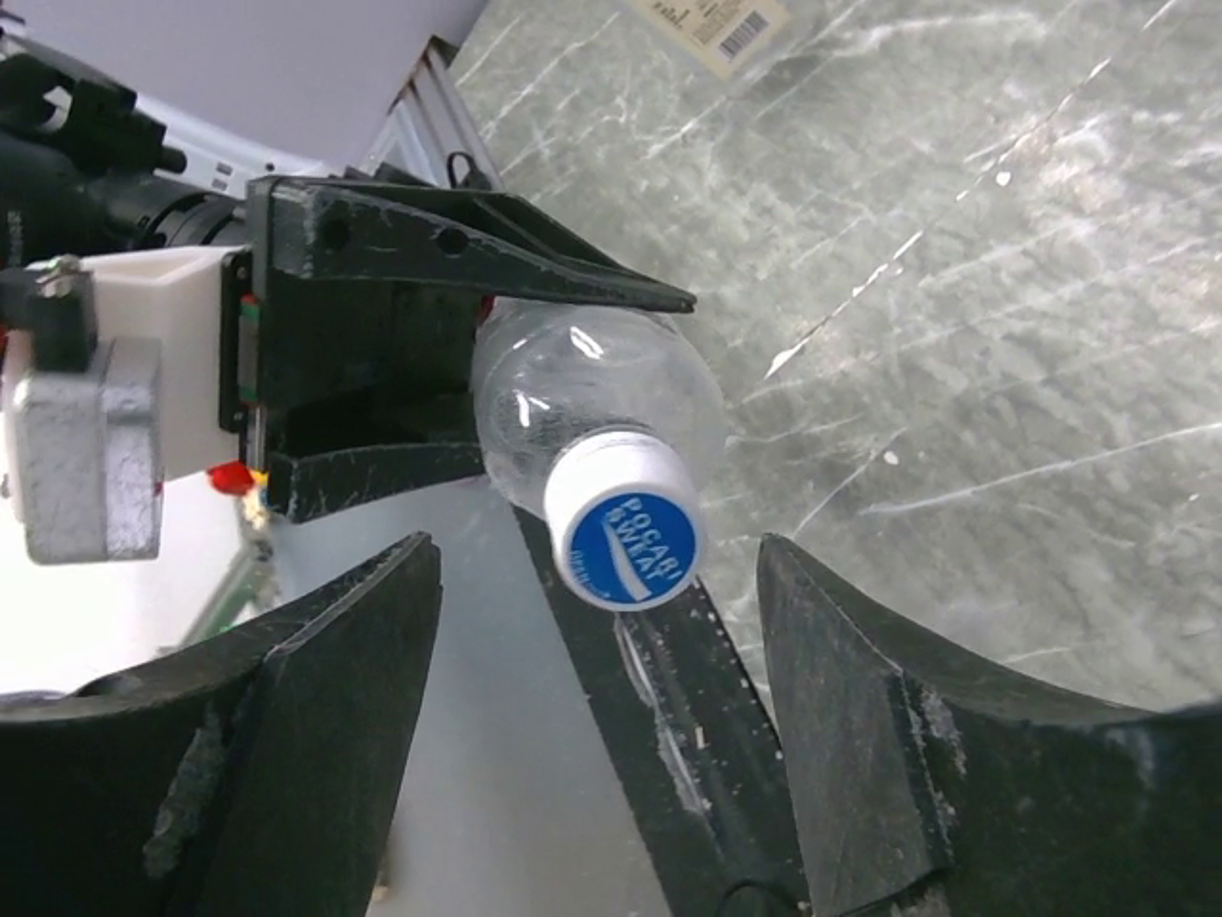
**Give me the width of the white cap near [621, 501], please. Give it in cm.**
About 2.7cm.

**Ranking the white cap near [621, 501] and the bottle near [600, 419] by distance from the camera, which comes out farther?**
The bottle sits farther back.

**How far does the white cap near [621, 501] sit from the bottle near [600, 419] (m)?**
About 0.040m.

